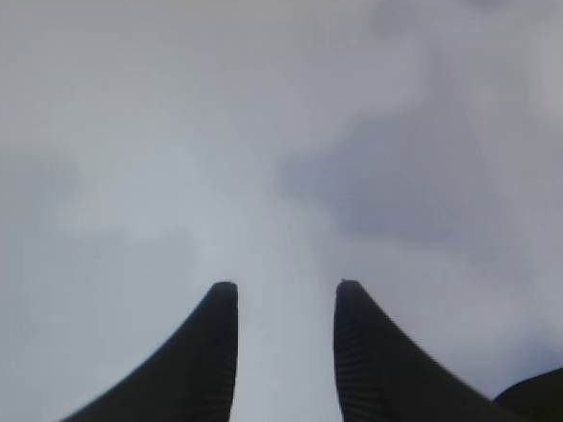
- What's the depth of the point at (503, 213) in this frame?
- 24.6 centimeters, roughly.
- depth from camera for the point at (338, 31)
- That's 26.3 centimeters.
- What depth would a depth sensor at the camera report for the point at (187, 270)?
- I'd say 25.3 centimeters.
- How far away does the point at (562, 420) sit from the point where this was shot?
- 23.2 centimeters.
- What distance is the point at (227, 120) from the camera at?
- The point at (227, 120) sits about 26.1 centimeters away.
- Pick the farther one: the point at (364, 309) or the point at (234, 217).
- The point at (234, 217) lies farther out.
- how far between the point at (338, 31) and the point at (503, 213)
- Roughly 13.2 centimeters in a straight line.
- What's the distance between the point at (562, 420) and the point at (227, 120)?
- Estimated: 22.6 centimeters.
